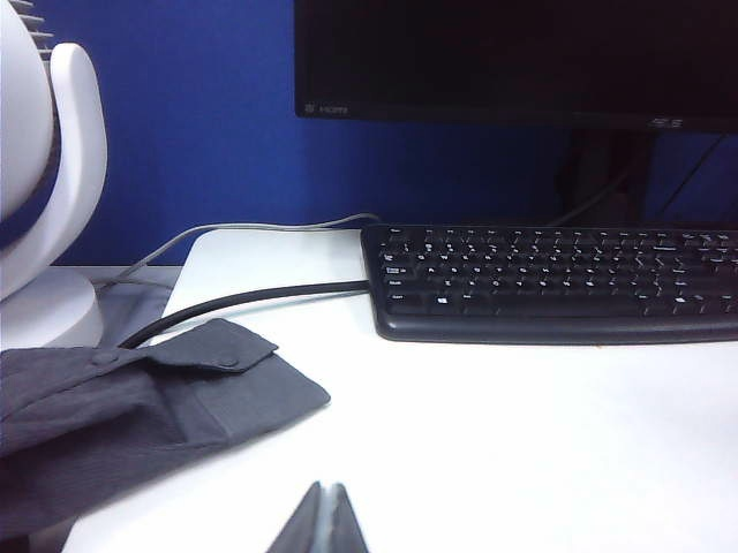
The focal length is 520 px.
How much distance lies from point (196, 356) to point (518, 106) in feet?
1.00

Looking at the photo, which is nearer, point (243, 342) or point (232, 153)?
point (243, 342)

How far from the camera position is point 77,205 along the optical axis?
0.36 metres

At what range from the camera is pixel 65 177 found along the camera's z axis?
35.3cm

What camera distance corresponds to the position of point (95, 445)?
22.4cm

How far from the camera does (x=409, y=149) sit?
1.811ft

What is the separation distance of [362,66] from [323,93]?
0.04 m

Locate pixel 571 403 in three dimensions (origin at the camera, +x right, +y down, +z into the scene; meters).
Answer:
(0.115, 0.075, 0.313)

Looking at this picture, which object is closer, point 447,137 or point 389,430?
point 389,430

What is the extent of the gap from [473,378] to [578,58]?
265 mm

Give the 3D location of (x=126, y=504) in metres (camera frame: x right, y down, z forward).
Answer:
(-0.110, 0.099, 0.230)

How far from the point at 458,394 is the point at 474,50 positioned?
0.842ft

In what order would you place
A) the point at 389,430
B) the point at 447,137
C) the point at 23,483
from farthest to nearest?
the point at 447,137, the point at 389,430, the point at 23,483

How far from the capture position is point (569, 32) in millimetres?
399

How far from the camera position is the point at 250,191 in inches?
21.80

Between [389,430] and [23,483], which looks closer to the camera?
[23,483]

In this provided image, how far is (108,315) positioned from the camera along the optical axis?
18.33 inches

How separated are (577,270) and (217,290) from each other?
0.29 m

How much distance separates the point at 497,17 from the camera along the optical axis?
0.39 m

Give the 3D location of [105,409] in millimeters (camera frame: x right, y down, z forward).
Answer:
(-116, 56, 223)

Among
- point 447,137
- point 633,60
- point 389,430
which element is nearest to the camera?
point 389,430

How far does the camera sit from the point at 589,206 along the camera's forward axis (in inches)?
20.04

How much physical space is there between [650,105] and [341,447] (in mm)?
373
